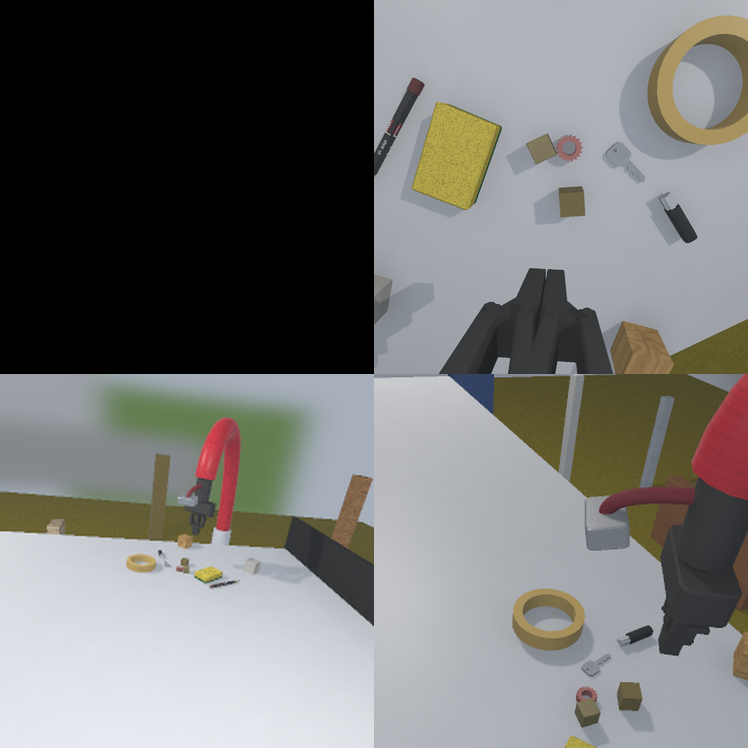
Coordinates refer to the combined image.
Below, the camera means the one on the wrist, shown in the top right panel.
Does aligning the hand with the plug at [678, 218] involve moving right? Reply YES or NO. YES.
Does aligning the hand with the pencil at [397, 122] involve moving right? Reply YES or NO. NO.
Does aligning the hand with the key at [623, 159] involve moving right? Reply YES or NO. YES.
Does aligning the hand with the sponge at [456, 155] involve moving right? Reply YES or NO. NO.
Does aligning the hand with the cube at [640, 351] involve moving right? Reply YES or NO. YES.
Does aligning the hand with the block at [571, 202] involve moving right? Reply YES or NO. YES.
